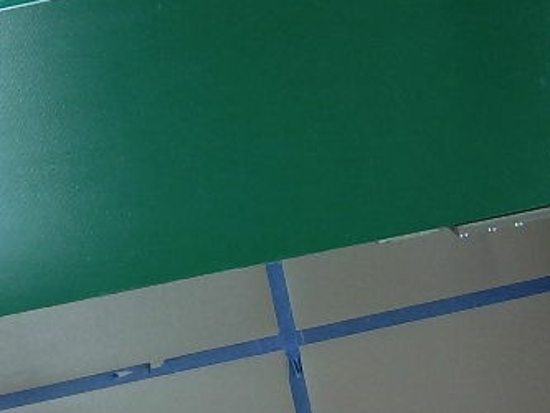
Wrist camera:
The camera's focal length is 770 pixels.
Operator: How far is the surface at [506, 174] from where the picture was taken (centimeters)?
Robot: Roughly 38.9 cm.
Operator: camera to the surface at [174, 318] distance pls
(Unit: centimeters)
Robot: Roughly 47.4 cm.
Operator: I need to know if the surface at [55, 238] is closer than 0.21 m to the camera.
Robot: No.
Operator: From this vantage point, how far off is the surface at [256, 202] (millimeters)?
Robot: Roughly 386 mm.
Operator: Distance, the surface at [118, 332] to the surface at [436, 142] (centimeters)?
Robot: Roughly 22.8 cm.
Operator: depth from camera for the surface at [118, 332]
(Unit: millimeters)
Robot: Roughly 474 mm.
